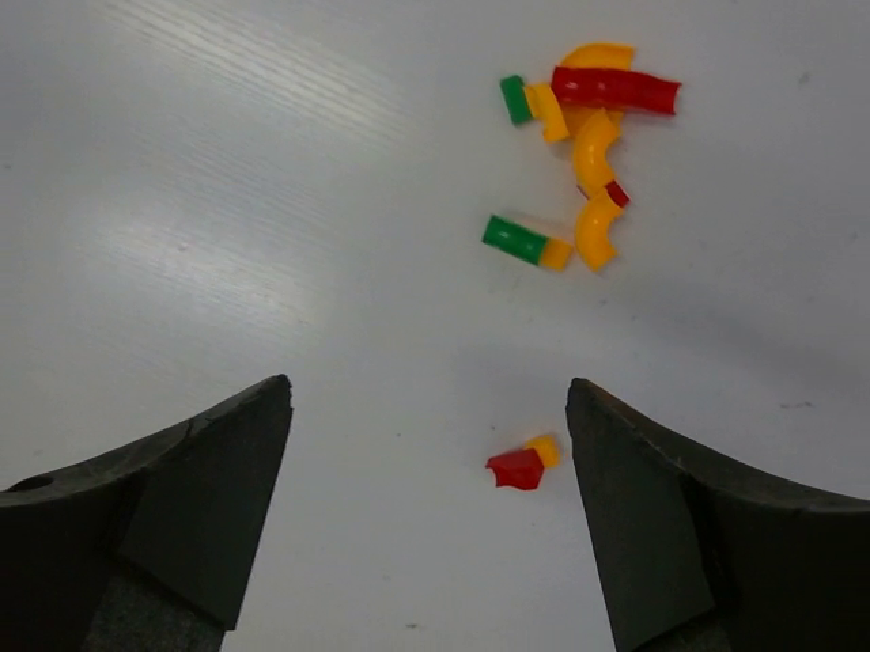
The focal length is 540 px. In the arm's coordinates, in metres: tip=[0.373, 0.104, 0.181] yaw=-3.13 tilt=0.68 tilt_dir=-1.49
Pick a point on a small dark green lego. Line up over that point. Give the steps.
Small dark green lego: pixel (511, 84)
Spot straight below the gripper: (455, 300)
Error right in the picture ≈ 0.028 m
Error up in the picture ≈ 0.115 m
Picture right, in the arm's axes = (cos(yaw), sin(yaw)) = (cos(-3.13), sin(-3.13)) = (-1.000, -0.012)
Picture up, in the arm's axes = (-sin(yaw), cos(yaw)) = (0.012, -1.000)
Move = error right × picture right + error up × picture up = 0.028 × (-1.000, -0.012) + 0.115 × (0.012, -1.000) = (-0.027, -0.115) m
Goal = tip + move = (0.373, 0.104) + (-0.027, -0.115) = (0.346, -0.011) m
Distance to move = √((-0.027)² + (-0.115)²) = 0.118 m
Already lined up (within 0.02 m)? 0.118 ≥ 0.02, so no
